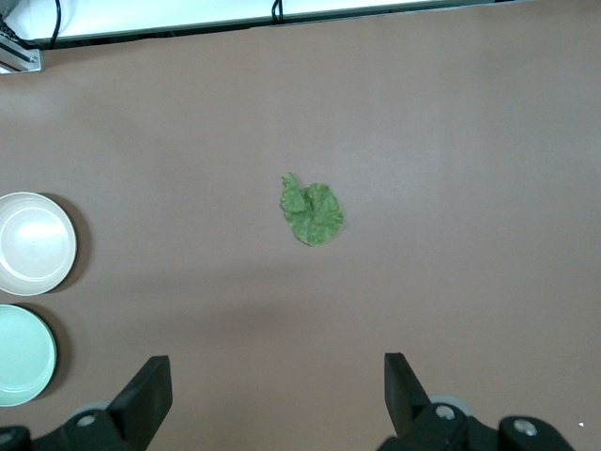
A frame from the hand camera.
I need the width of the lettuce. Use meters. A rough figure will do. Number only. 0.10
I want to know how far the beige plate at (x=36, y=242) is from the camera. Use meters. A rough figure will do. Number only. 0.70
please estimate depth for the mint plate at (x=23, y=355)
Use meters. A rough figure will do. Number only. 0.70
